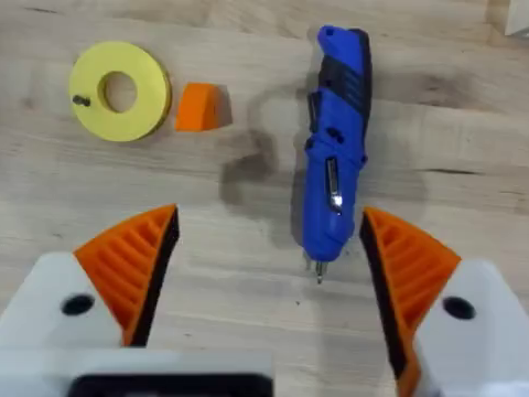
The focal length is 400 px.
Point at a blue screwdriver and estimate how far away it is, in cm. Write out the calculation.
Position in the image: (335, 154)
Opposite edges: (326, 261), (346, 29)
Apparent size = sqrt((346 - 326)^2 + (261 - 29)^2) = 233 px
Real size ≈ 20.1 cm
Depth = focal length * real size / apparent size = 400 * 20.1 / 233 = 34.5 cm
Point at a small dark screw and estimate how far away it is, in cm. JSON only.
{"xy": [81, 99], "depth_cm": 36.2}
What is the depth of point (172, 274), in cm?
41.1
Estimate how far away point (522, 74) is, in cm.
37.2
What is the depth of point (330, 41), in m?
0.338
